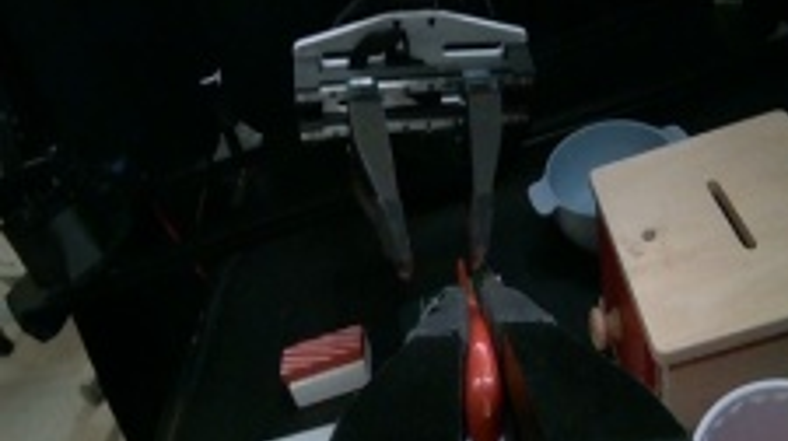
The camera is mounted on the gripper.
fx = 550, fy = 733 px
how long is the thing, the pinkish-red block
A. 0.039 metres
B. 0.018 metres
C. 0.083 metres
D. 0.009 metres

C

